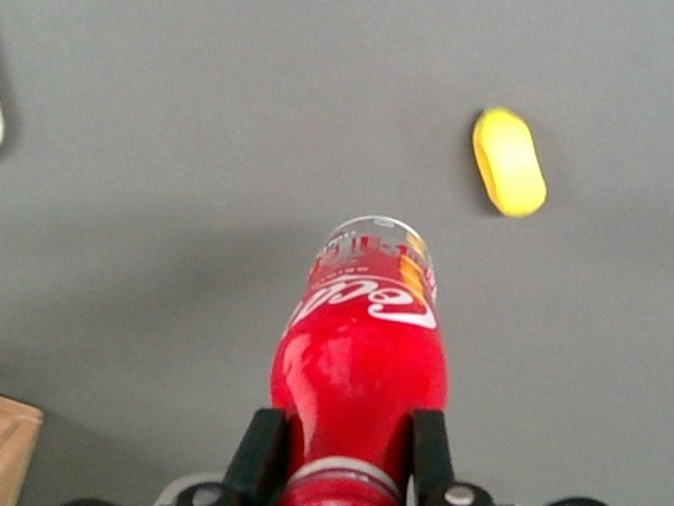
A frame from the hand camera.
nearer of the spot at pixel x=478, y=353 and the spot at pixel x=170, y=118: The spot at pixel x=170, y=118
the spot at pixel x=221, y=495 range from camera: 0.114 m
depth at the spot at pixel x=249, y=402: 0.598 m
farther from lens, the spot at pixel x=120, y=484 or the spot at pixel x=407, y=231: The spot at pixel x=120, y=484
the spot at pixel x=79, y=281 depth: 0.554 m
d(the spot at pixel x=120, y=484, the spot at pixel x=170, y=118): 0.348 m
